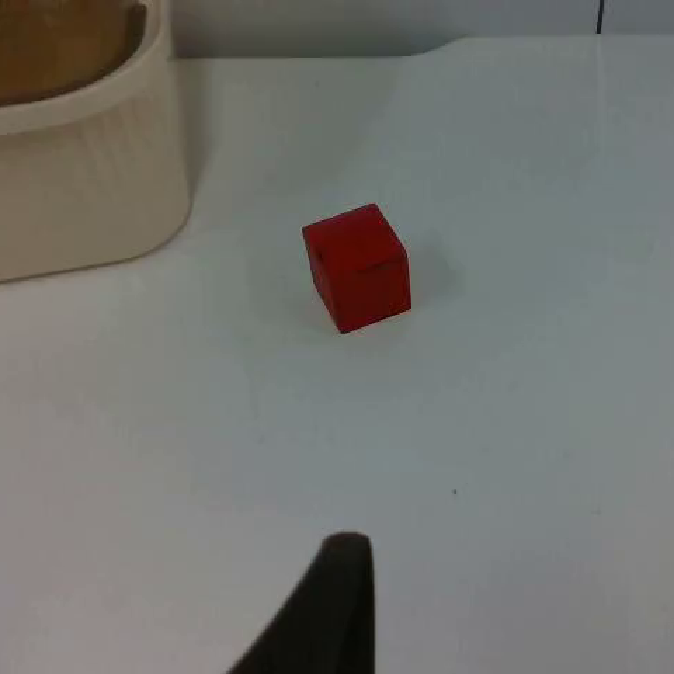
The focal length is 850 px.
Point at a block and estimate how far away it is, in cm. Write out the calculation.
Pixel: (357, 253)
Edge pixels: (342, 215), (378, 320)
Size in pixels = sqrt((378 - 342)^2 + (320 - 215)^2) = 111 px
Actual size ≈ 6.6 cm
Depth = focal length * actual size / size in pixels = 850 * 6.6 / 111 = 50.5 cm
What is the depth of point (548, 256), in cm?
55.4
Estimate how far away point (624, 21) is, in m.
0.724
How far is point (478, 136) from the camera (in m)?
0.645
